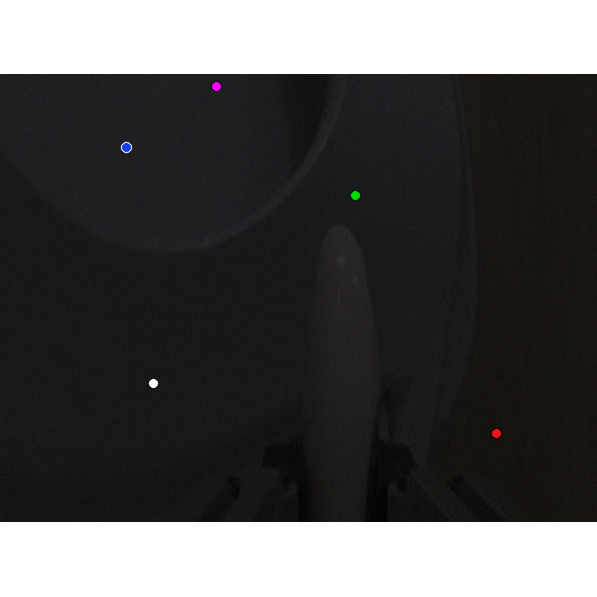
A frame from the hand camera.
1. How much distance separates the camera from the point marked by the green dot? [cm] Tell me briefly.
It's about 30.1 centimeters away.
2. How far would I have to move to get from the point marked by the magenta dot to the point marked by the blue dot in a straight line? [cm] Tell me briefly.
The distance is about 6.3 centimeters.
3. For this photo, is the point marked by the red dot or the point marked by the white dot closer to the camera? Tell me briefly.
The point marked by the white dot is in front.
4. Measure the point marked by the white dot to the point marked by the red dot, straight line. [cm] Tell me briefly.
Around 48.0 centimeters.
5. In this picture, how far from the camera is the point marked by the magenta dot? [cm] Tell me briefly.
It's about 34.7 centimeters away.
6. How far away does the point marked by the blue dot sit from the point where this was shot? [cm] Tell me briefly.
It's 31.2 centimeters away.
